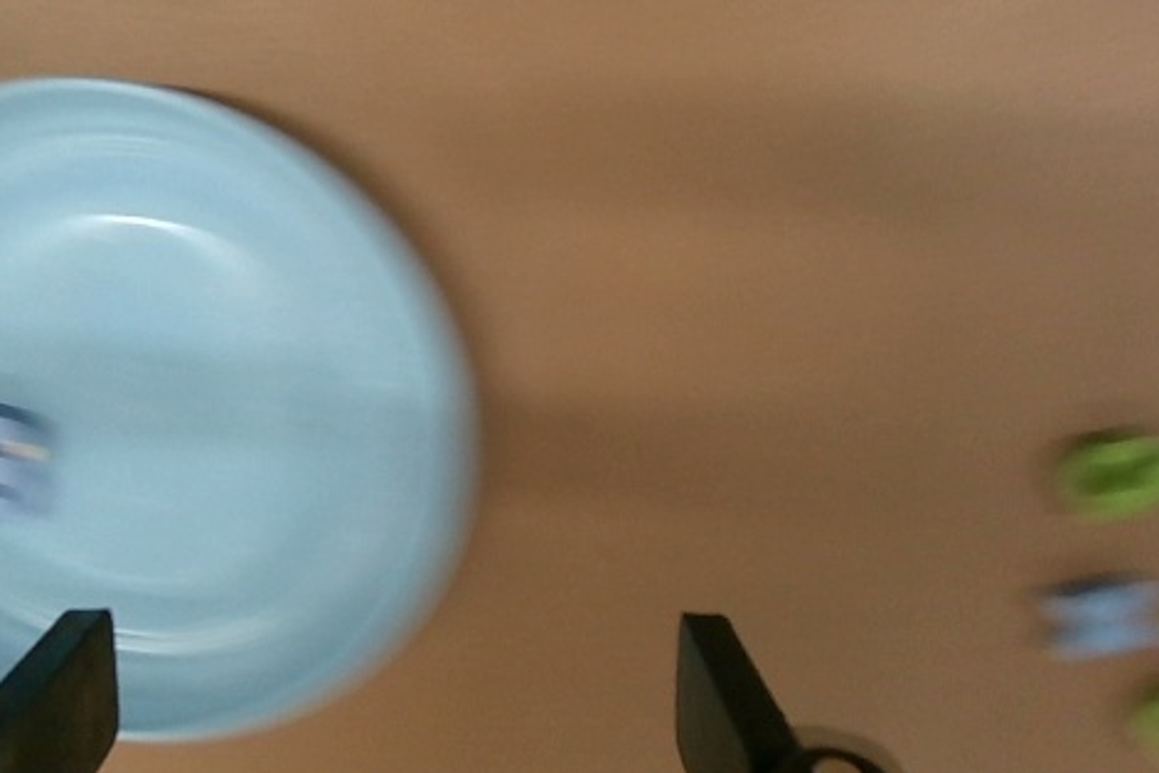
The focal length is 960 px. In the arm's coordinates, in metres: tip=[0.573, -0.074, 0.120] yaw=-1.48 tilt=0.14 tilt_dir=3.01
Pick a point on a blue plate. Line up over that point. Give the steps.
Blue plate: pixel (230, 198)
Going straight down, the gripper lands at: (430, 444)
Offset right in the image ~ -0.055 m
Offset up in the image ~ 0.067 m
Image right, in the arm's axes = (cos(yaw), sin(yaw)) = (cos(-1.48), sin(-1.48)) = (0.091, -0.996)
Image up, in the arm's axes = (-sin(yaw), cos(yaw)) = (0.996, 0.091)
Move = offset right * image right + offset up * image up = -0.055 * (0.091, -0.996) + 0.067 * (0.996, 0.091) = (0.062, 0.061) m
New position = tip + move = (0.573, -0.074) + (0.062, 0.061) = (0.635, -0.013) m
Length of the move = sqrt(0.062**2 + 0.061**2) = 0.087 m
Lined up to begin with (within 0.02 m)? 0.087 >= 0.02, so no
